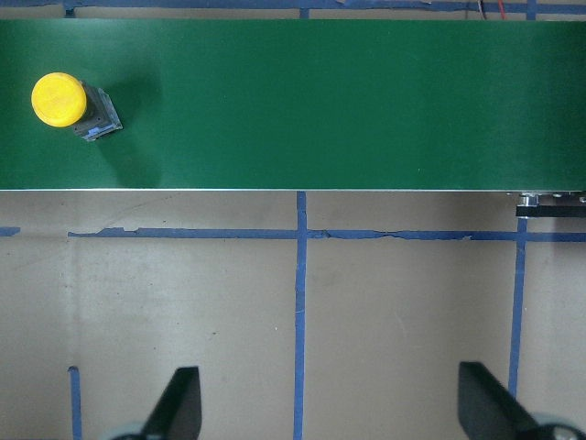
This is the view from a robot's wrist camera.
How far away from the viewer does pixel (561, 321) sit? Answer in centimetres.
46.8 cm
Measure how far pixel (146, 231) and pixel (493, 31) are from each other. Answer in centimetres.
38.6 cm
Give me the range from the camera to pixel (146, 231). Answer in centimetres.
45.5 cm
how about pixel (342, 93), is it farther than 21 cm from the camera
yes
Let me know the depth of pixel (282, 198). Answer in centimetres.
45.3 cm
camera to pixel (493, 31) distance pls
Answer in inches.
14.6 in
